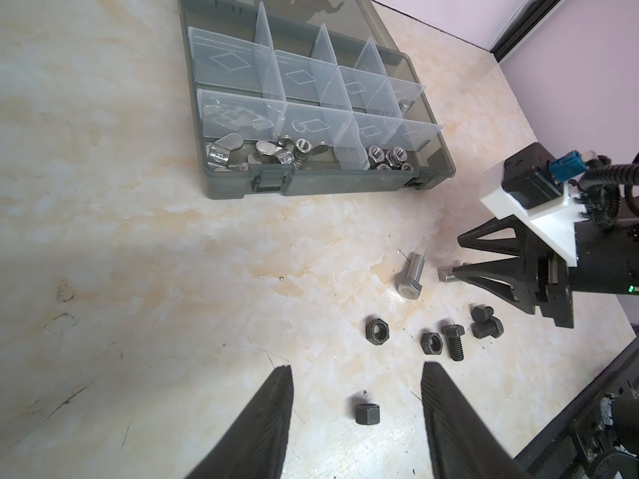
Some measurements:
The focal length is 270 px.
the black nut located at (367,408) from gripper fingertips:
15.7 cm
